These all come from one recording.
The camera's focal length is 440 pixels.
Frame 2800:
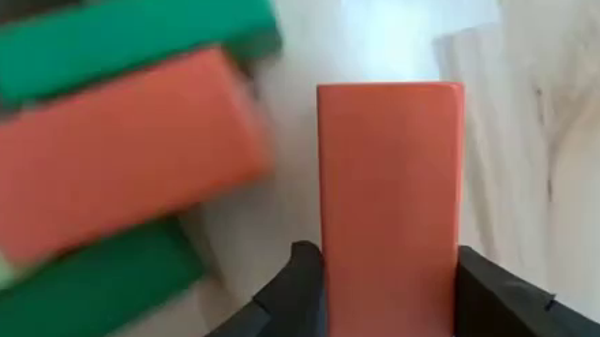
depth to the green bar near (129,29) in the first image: 10 centimeters
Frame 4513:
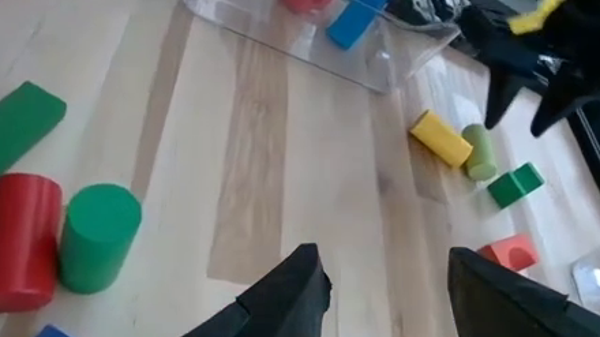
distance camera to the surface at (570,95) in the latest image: 37 centimeters
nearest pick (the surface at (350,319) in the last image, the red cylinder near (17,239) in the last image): the red cylinder near (17,239) in the last image
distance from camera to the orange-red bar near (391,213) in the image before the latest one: 9 centimeters
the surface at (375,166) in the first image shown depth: 9 centimeters
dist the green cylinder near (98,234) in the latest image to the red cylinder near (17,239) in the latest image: 4 centimeters
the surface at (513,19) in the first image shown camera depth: 12 centimeters
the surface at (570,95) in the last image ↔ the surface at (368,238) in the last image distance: 22 centimeters
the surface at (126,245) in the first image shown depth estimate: 11 centimeters
